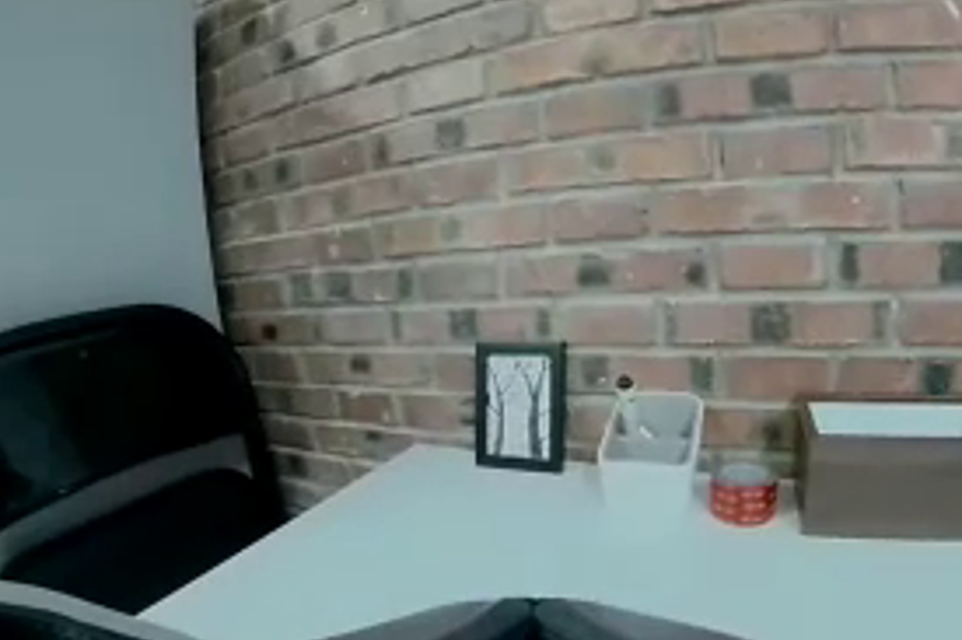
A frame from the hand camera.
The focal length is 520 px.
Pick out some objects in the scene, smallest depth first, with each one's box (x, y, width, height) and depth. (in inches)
white pen holder: [598, 392, 105, 143]; 20.7 in
black picture frame: [476, 343, 91, 129]; 24.2 in

